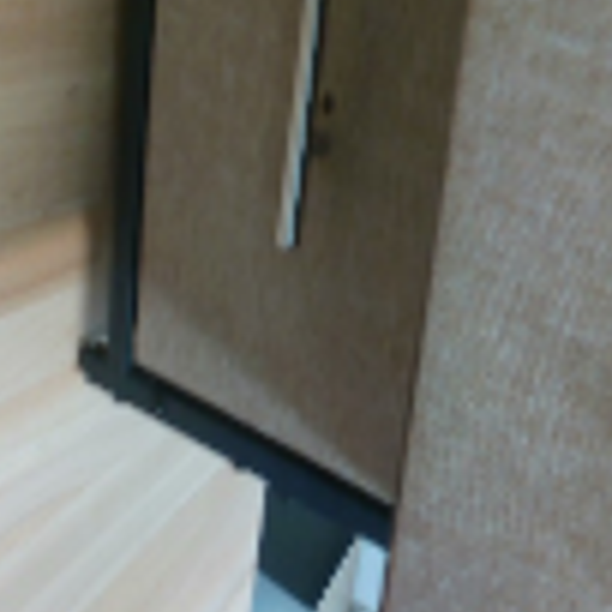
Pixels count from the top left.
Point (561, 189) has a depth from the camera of 0.189 m.
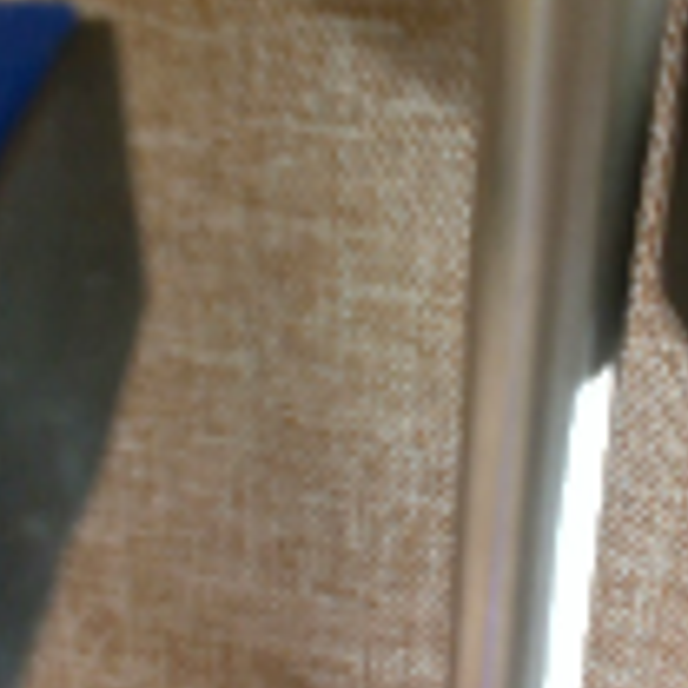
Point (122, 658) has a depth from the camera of 0.118 m.
